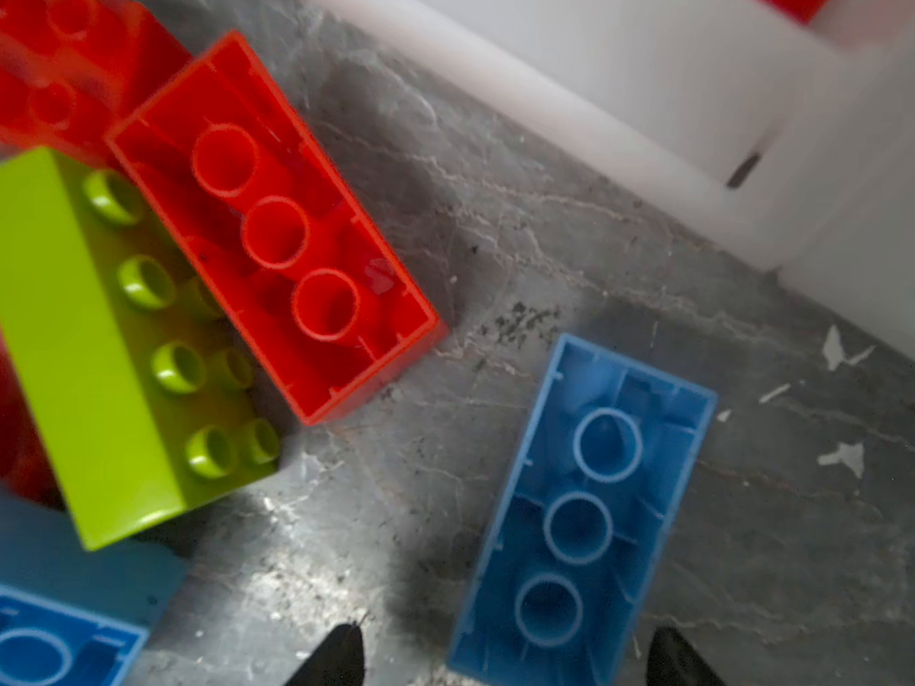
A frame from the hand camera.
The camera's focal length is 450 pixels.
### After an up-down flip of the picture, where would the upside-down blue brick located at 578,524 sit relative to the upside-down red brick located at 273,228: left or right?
right

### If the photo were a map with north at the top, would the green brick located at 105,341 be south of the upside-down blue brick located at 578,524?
no

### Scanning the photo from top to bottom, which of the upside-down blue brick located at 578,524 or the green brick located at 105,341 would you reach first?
the green brick

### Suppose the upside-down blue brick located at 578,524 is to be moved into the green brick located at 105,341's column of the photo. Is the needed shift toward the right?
no

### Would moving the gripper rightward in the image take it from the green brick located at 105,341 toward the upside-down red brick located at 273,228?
yes

